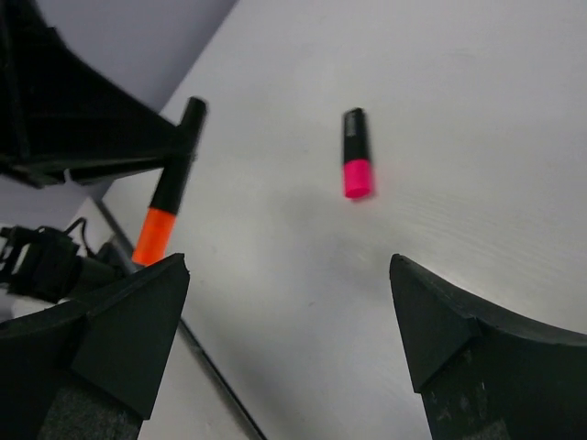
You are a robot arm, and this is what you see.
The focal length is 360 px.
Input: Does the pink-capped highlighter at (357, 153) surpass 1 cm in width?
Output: Yes.
